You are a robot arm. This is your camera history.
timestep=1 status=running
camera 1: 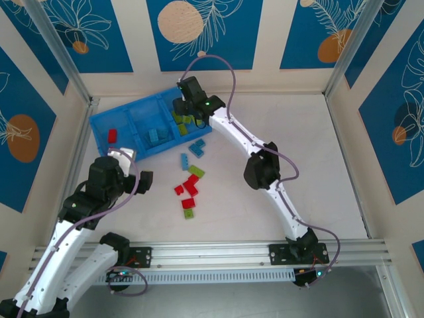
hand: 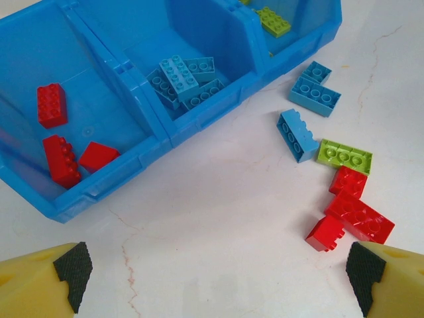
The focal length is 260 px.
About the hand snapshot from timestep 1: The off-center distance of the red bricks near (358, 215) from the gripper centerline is 15.9 cm right.
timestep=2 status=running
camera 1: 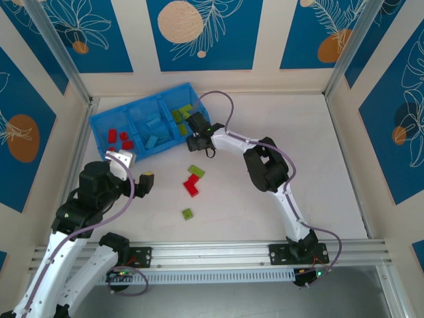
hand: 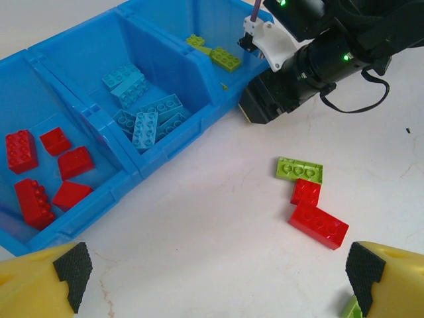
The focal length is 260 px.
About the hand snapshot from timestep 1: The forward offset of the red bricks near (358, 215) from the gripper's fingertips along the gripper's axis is 16.3 cm.
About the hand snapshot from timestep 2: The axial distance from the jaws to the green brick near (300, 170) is 26.2 cm.
